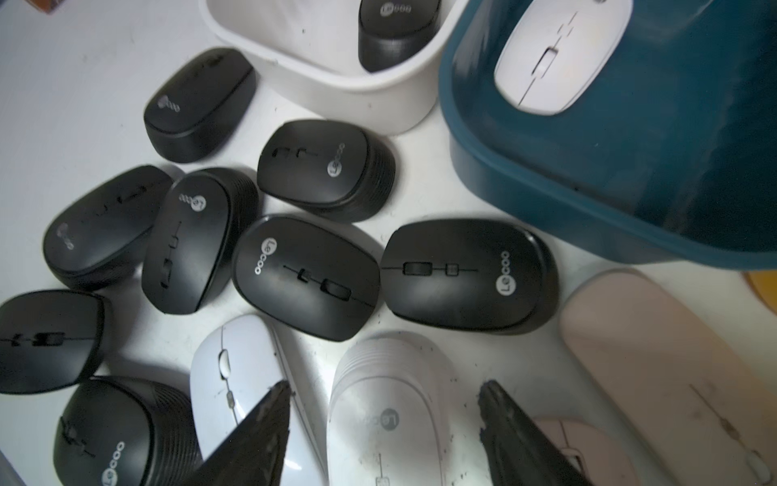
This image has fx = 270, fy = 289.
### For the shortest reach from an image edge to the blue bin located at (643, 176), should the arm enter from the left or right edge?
Right.

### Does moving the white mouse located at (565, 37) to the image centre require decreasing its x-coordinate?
Yes.

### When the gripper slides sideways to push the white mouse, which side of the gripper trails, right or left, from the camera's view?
Left.

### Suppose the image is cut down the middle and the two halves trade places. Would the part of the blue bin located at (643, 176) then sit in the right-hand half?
No.

